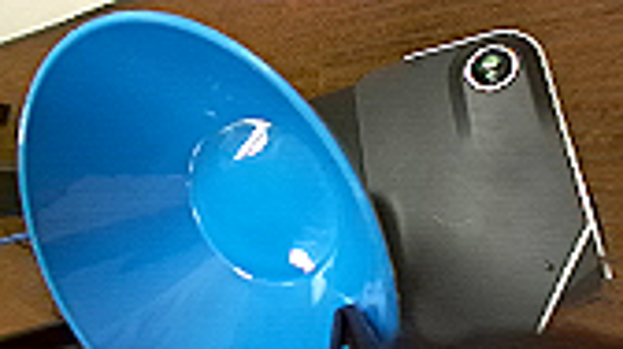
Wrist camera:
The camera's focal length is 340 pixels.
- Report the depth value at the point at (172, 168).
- The camera is 7.7 inches from the point at (172, 168).
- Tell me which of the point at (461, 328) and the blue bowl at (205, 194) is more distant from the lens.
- The point at (461, 328) is deeper.
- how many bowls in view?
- There is one bowl in view.
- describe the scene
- A glossy blue bowl sits tilted toward the camera on the left, over a brown wood-look surface. Beside it on the right is a flat dark grey object with pale edges and a round, lens-like feature near its top corner. There's a dark blurry shape along the bottom edge and a bit of something pale at the top left.
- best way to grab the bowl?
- Pinch it by the rim with one finger inside and one outside, and grip firmly since the glossy surface may be slippery.
